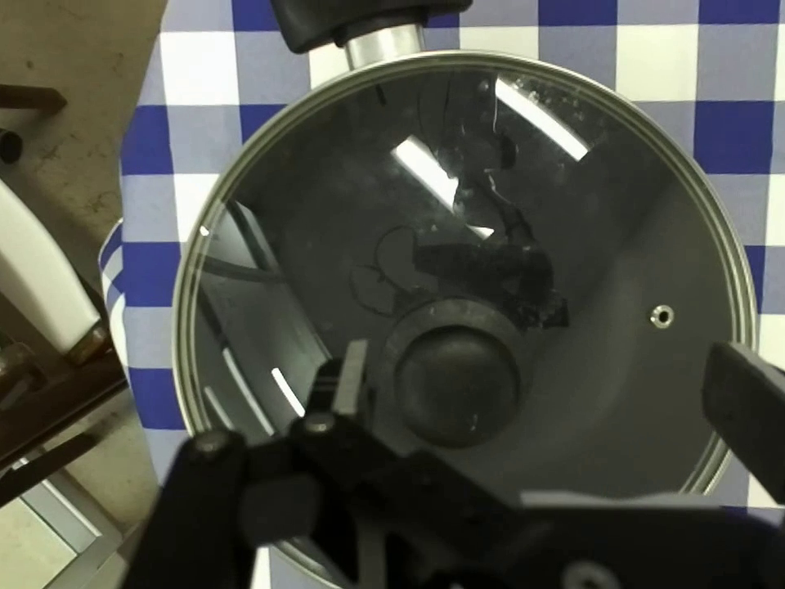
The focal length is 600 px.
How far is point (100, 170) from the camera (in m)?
1.099
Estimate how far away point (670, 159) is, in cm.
23.4
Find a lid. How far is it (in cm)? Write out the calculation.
Position in the image: (462, 218)
Opposite edges: (206, 211), (753, 330)
Size in the image = sqrt((753 - 206)^2 + (330 - 211)^2) = 560 px
Physical size ≈ 22.7 cm
Depth = focal length * physical size / size in the image = 600 * 22.7 / 560 = 24.3 cm
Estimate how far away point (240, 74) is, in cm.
34.6
